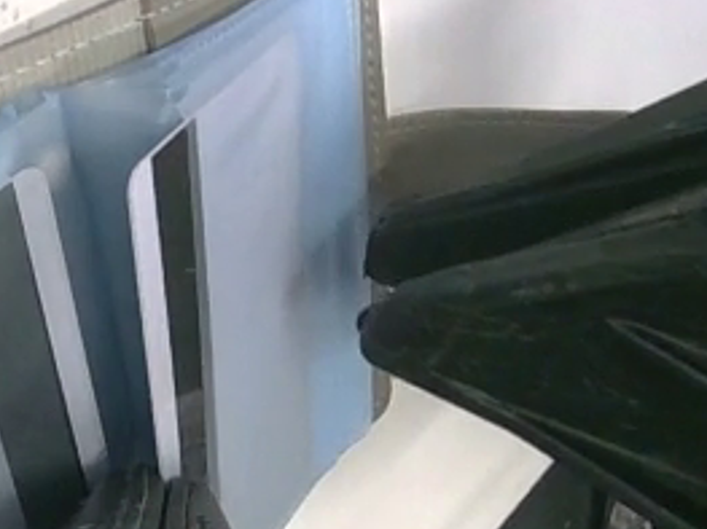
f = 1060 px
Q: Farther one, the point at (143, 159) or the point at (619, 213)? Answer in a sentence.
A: The point at (619, 213) is further.
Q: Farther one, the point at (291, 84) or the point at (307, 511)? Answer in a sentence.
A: The point at (307, 511) is further.
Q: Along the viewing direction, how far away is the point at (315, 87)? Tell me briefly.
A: Close to 16.8 cm.
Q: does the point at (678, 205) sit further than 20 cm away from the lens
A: no
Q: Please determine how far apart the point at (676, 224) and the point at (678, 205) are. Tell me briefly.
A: Best guess: 0.6 cm.
